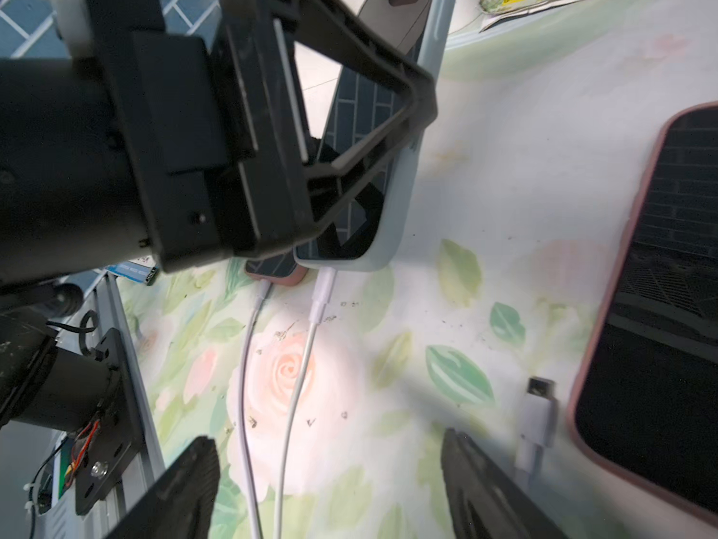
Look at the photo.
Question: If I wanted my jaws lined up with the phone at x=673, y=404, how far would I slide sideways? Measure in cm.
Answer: right by 11.2 centimeters

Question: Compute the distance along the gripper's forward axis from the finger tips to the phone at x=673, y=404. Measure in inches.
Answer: 0.5 inches

